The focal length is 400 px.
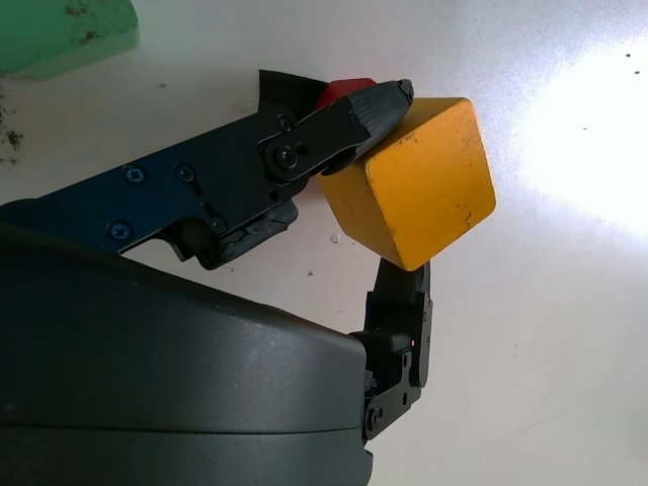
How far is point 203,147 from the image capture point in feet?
0.271

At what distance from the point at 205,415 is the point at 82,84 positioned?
0.568ft

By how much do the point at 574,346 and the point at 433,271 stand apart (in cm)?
20.0

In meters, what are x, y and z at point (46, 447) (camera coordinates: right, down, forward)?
(-0.034, 0.024, 0.047)

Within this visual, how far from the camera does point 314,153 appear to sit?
97mm

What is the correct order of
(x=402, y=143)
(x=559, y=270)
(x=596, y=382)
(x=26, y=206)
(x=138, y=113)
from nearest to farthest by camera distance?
(x=26, y=206), (x=402, y=143), (x=138, y=113), (x=559, y=270), (x=596, y=382)

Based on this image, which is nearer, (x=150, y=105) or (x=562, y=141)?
(x=150, y=105)

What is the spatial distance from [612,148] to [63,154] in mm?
366

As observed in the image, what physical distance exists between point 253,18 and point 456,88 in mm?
125

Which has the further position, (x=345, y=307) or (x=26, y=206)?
(x=345, y=307)

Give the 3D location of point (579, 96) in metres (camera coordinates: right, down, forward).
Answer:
(0.175, -0.105, 0.280)

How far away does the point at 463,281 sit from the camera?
29.7 cm

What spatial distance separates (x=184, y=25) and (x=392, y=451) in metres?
0.335

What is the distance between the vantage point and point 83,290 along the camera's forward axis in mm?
50

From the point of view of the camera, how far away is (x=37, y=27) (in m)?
0.125

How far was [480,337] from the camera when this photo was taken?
1.070 feet

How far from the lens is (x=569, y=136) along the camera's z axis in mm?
288

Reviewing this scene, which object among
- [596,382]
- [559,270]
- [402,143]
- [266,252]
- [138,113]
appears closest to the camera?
[402,143]

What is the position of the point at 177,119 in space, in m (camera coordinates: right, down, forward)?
(-0.075, -0.060, 0.191)

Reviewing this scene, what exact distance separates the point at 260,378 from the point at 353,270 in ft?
0.645

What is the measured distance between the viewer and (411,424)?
33.2 cm

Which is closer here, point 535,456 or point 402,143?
point 402,143

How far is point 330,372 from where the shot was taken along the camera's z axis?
0.084m
